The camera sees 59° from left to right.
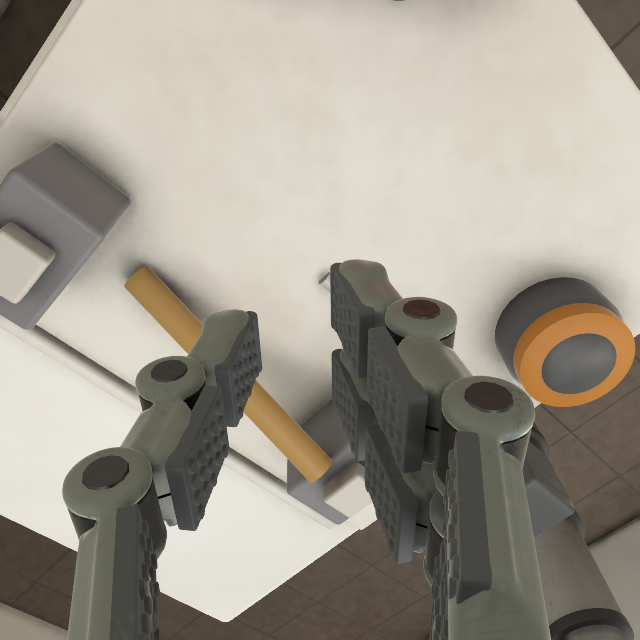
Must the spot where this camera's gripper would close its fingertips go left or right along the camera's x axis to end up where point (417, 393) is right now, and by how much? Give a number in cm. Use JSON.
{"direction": "right", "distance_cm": 2.3}

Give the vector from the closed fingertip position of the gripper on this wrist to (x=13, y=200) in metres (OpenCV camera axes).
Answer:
(-0.221, -0.097, 0.270)

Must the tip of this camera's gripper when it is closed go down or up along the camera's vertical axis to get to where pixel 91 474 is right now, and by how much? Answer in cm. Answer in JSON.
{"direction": "down", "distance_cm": 1.8}

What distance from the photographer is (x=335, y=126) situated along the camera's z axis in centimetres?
48.3

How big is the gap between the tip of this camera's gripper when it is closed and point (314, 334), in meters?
0.44

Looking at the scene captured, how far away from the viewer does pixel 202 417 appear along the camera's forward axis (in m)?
0.11

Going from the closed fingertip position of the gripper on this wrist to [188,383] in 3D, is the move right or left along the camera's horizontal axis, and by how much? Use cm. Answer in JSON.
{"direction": "left", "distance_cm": 2.2}

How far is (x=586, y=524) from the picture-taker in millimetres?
2061

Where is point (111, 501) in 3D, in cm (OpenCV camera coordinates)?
(-3.4, 3.0, 9.2)

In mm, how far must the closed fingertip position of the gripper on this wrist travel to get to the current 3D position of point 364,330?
29

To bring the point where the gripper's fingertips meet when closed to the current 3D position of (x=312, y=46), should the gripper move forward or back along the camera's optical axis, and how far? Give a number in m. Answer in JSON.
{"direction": "forward", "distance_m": 0.306}

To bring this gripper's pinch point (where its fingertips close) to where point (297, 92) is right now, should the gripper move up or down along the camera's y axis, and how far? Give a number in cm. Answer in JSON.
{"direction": "up", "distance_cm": 19.9}

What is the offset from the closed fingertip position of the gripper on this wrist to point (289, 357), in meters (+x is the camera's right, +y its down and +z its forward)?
(-0.027, 0.032, 0.458)

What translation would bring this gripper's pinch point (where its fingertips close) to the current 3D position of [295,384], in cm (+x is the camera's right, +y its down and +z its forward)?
(-2.1, 6.3, 47.7)

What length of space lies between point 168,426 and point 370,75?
1.396 feet

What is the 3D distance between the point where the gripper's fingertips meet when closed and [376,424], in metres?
0.03

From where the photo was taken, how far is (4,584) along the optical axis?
2.12 m

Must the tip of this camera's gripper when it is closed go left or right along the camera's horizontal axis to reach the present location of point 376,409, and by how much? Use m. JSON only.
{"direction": "right", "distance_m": 0.018}

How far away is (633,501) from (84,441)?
6.580ft

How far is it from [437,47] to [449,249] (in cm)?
18.0
